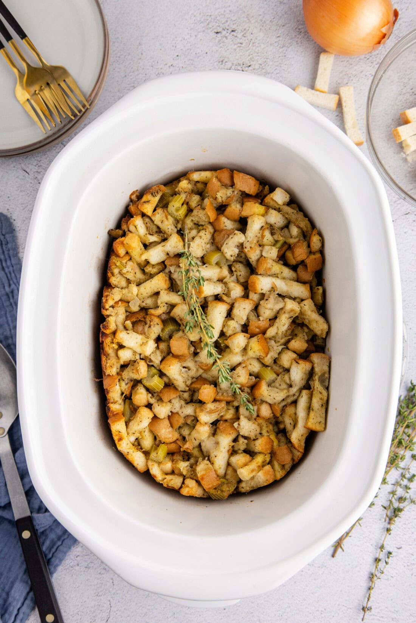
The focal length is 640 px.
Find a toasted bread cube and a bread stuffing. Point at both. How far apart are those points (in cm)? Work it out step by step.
Toasted bread cube: at (318, 392), depth ≈ 45.1 cm
Bread stuffing: at (214, 332), depth ≈ 45.9 cm
Difference across the image ≈ 8.4 cm
Depth difference = 45.9 - 45.1 = 0.8 cm
Distance = √(difference across the image² + depth difference²) = √(8.4² + 0.8²) = 8.4 cm
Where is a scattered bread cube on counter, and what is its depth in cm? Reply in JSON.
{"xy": [350, 114], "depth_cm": 53.5}
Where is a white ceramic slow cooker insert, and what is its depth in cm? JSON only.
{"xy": [73, 318], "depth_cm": 44.8}
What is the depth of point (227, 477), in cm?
46.6
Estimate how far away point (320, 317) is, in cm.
46.2
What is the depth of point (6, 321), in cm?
55.4
